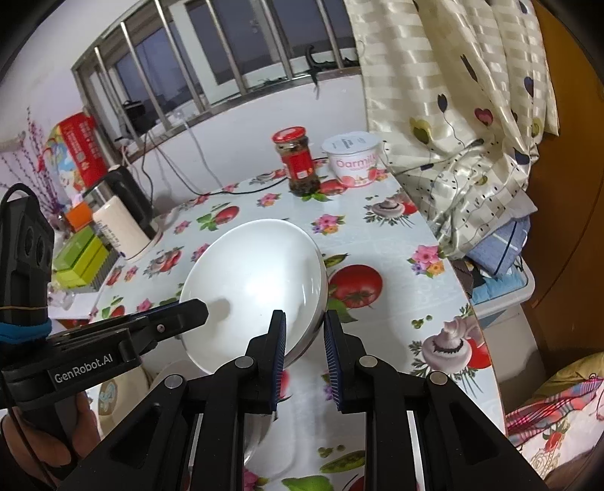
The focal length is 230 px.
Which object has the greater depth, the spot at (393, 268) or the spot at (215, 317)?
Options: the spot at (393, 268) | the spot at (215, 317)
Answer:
the spot at (393, 268)
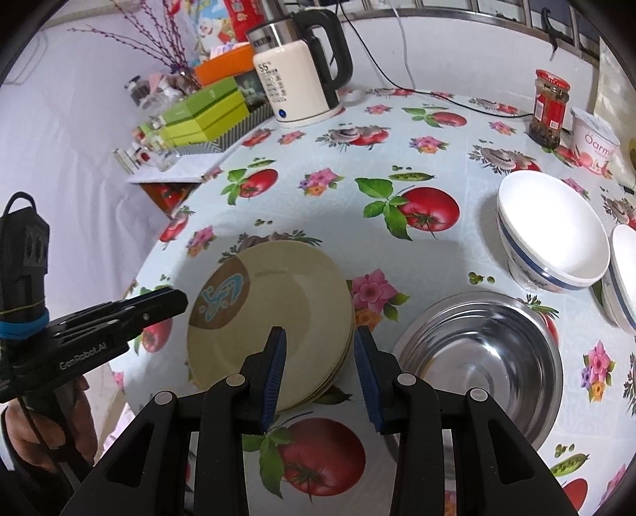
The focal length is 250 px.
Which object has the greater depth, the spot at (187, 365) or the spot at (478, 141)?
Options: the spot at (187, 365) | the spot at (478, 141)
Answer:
the spot at (478, 141)
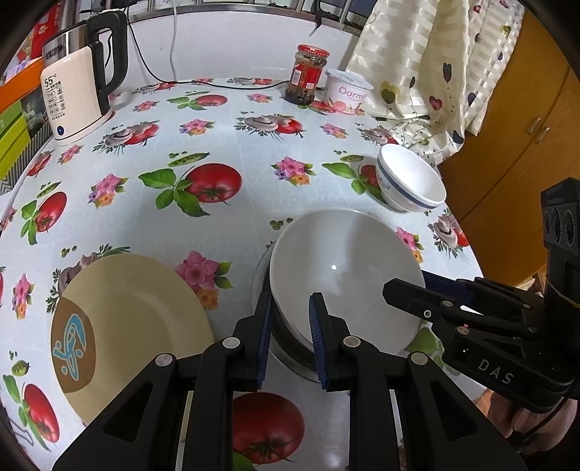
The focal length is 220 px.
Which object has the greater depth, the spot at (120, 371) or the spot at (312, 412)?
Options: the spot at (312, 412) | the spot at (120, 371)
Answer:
the spot at (312, 412)
